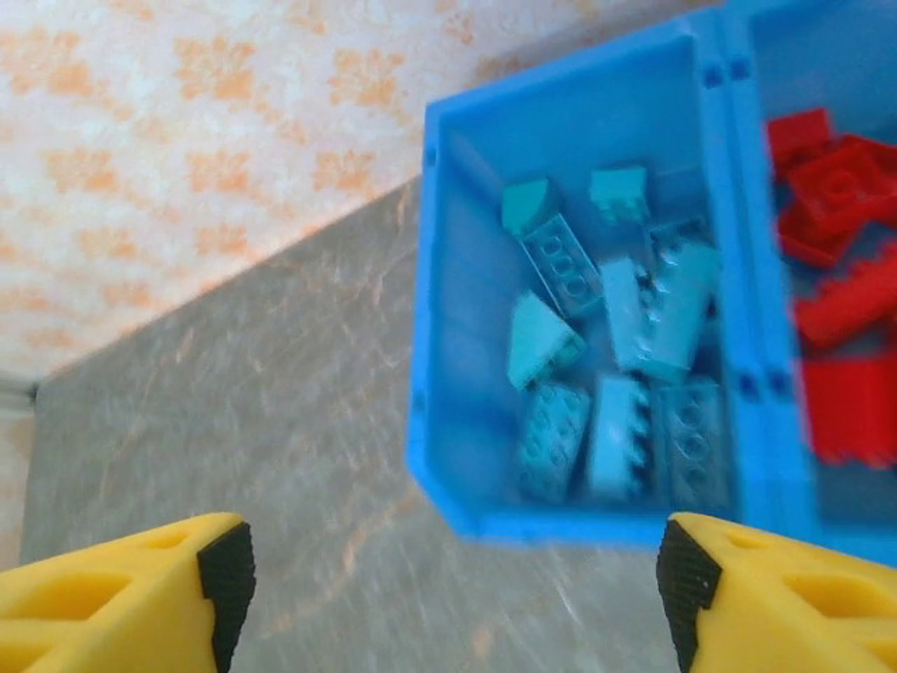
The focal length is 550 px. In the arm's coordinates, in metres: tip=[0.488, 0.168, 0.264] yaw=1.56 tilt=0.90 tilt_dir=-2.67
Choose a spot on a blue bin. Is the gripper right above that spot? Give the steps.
Blue bin: pixel (432, 281)
Spot straight below the gripper: (681, 516)
Error right in the image ~ -0.089 m
Error up in the image ~ 0.115 m
Image right, in the arm's axes = (cos(yaw), sin(yaw)) = (cos(1.56), sin(1.56)) = (0.011, 1.000)
Image up, in the arm's axes = (-sin(yaw), cos(yaw)) = (-1.000, 0.011)
Move = error right * image right + error up * image up = -0.089 * (0.011, 1.000) + 0.115 * (-1.000, 0.011) = (-0.116, -0.088) m
Target = tip + move = (0.488, 0.168) + (-0.116, -0.088) = (0.372, 0.080) m
Length of the move = sqrt((-0.116)**2 + (-0.088)**2) = 0.146 m
Lined up (within 0.02 m)? 0.146 >= 0.02, so no
